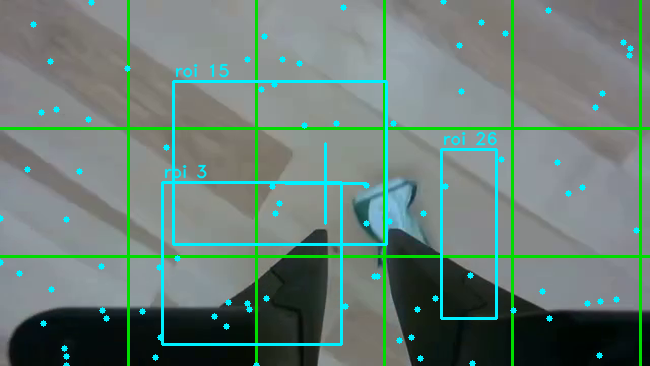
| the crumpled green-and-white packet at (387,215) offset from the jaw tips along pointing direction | 6.1 cm |
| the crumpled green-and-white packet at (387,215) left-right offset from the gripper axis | 2.2 cm to the right |
